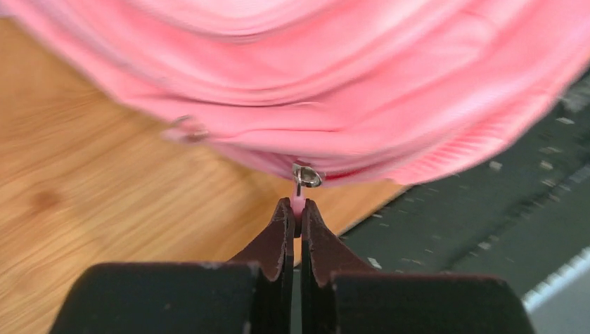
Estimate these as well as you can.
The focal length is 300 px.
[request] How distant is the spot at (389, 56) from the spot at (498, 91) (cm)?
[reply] 5.9
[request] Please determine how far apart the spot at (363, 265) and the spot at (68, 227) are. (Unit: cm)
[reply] 17.6
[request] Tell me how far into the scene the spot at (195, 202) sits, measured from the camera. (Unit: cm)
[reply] 18.1
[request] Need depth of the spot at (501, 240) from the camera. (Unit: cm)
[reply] 20.7
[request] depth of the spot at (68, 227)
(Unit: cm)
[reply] 17.4
